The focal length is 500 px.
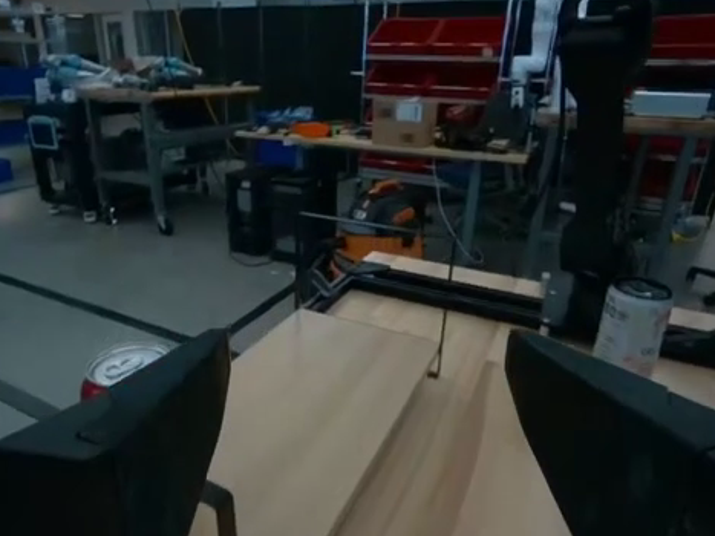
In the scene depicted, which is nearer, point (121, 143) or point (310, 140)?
point (310, 140)

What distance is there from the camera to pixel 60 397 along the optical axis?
1856 millimetres

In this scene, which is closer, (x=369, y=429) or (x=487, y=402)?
(x=369, y=429)

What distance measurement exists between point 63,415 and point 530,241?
319.1 cm

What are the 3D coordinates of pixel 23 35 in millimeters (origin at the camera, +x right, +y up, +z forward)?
(-3220, 2239, 4580)

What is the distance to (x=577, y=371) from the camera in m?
0.086

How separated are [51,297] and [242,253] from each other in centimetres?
118.1

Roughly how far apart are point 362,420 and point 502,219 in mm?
3210

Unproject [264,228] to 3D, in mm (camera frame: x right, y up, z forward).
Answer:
(-614, 255, 3223)

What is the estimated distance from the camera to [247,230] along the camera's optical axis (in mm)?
3268

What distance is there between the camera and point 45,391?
1891 mm

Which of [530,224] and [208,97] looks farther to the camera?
[208,97]

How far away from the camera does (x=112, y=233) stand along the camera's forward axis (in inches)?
142.12

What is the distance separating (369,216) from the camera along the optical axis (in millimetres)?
2574

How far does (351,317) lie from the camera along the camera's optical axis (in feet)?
2.460

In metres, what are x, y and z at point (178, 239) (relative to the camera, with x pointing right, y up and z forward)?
(-1.299, 0.205, 3.524)

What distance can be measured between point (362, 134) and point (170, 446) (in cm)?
317.0

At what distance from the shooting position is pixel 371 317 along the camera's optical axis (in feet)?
2.468

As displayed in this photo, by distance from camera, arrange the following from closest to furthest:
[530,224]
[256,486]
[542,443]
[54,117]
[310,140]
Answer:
[542,443] → [256,486] → [310,140] → [530,224] → [54,117]

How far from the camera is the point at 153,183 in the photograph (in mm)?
3587

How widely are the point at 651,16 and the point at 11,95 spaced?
5.370 meters

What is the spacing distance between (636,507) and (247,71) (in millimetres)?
4667

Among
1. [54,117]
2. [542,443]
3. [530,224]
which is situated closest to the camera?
[542,443]
